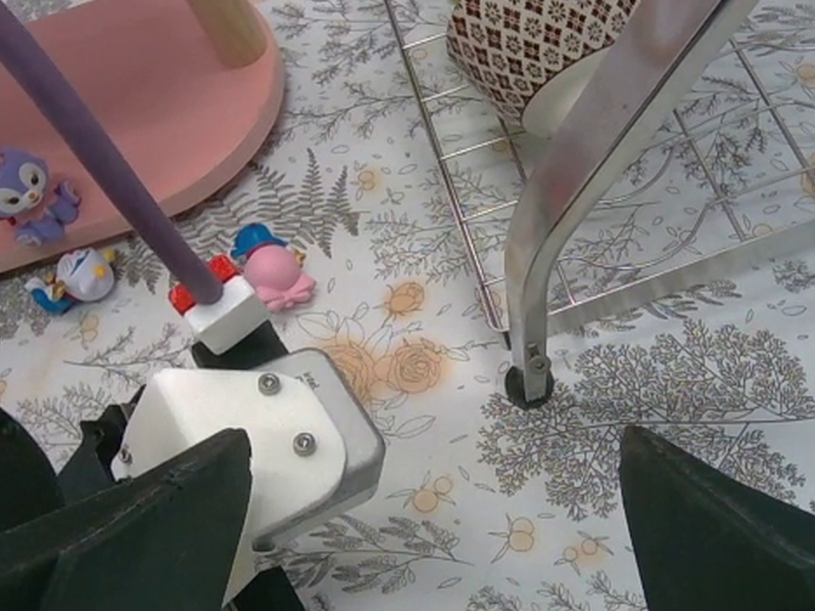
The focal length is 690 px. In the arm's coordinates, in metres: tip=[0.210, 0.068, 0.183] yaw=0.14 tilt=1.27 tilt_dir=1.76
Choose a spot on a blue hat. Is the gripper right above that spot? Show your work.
Blue hat: at (252, 236)
Spot straight below the gripper: (500, 545)
Offset right in the picture ≈ -0.125 m
Offset up in the picture ≈ 0.159 m
Picture right, in the arm's axes = (cos(yaw), sin(yaw)) = (cos(0.14), sin(0.14)) = (0.990, 0.140)
Picture up, in the arm's axes = (-sin(yaw), cos(yaw)) = (-0.140, 0.990)
Move = offset right · picture right + offset up · picture up = -0.125 · (0.990, 0.140) + 0.159 · (-0.140, 0.990) = (-0.146, 0.140) m
New position = tip + move = (0.210, 0.068) + (-0.146, 0.140) = (0.064, 0.208) m
Distance to move = √((-0.146)² + 0.140²) = 0.202 m
Lined up (within 0.02 m)? 0.202 ≥ 0.02, so no
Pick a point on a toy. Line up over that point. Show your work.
Toy: at (14, 191)
Spot straight below the gripper: (500, 545)
Offset right in the picture ≈ -0.229 m
Offset up in the picture ≈ 0.166 m
Picture right, in the arm's axes = (cos(yaw), sin(yaw)) = (cos(0.14), sin(0.14)) = (0.990, 0.140)
Picture up, in the arm's axes = (-sin(yaw), cos(yaw)) = (-0.140, 0.990)
Move = offset right · picture right + offset up · picture up = -0.229 · (0.990, 0.140) + 0.166 · (-0.140, 0.990) = (-0.250, 0.132) m
New position = tip + move = (0.210, 0.068) + (-0.250, 0.132) = (-0.040, 0.200) m
Distance to move = √((-0.250)² + 0.132²) = 0.283 m
Lined up to begin with (within 0.02 m)? 0.283 ≥ 0.02, so no
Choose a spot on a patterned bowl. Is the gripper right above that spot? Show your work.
Patterned bowl: at (534, 25)
Spot straight below the gripper: (500, 545)
Offset right in the picture ≈ 0.029 m
Offset up in the picture ≈ 0.186 m
Picture right, in the arm's axes = (cos(yaw), sin(yaw)) = (cos(0.14), sin(0.14)) = (0.990, 0.140)
Picture up, in the arm's axes = (-sin(yaw), cos(yaw)) = (-0.140, 0.990)
Move = offset right · picture right + offset up · picture up = 0.029 · (0.990, 0.140) + 0.186 · (-0.140, 0.990) = (0.003, 0.188) m
New position = tip + move = (0.210, 0.068) + (0.003, 0.188) = (0.213, 0.256) m
Distance to move = √(0.003² + 0.188²) = 0.188 m
Lined up (within 0.02 m)? 0.188 ≥ 0.02, so no
